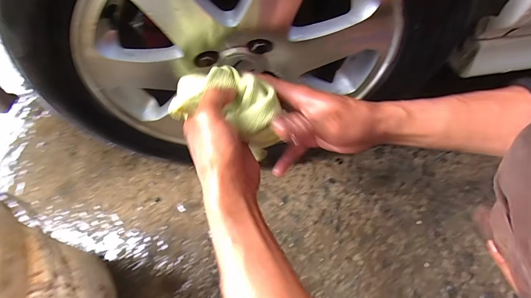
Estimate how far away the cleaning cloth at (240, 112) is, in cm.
33.2
